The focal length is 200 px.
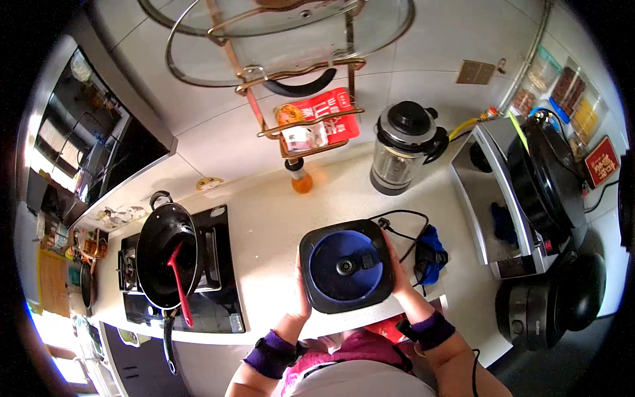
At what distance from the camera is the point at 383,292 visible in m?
0.346

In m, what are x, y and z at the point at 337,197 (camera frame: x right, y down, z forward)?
(0.043, -0.014, 0.645)

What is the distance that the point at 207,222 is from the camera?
0.686m

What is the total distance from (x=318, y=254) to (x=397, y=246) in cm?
30.6

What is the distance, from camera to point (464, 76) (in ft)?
1.339

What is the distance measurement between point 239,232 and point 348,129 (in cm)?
47.0

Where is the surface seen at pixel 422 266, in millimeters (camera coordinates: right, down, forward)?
(287, 186, 522)

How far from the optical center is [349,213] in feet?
2.039

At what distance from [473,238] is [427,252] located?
0.189 meters

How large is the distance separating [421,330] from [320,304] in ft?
0.743

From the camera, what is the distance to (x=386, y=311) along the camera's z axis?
0.512 m

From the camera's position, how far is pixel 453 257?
542 mm

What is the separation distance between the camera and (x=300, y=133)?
1.378ft

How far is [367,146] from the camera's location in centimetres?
68.0

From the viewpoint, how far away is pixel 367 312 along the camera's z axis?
1.699 feet

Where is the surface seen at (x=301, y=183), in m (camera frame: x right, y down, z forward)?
(-0.067, -0.054, 0.616)

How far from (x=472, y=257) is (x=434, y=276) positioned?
0.533 feet
